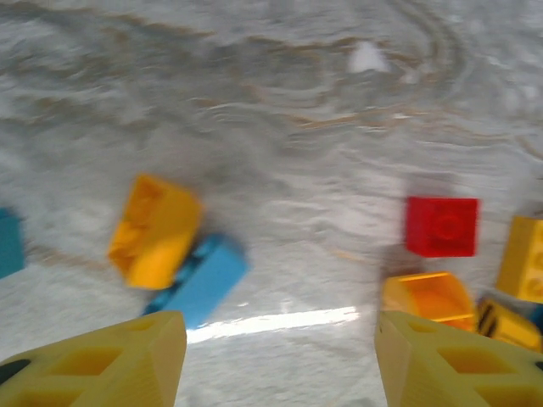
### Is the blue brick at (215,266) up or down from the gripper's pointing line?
Down.

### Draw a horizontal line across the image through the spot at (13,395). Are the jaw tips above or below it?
Above.

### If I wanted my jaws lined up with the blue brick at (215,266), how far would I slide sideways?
30 mm left.

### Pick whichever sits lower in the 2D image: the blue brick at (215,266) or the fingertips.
The fingertips.

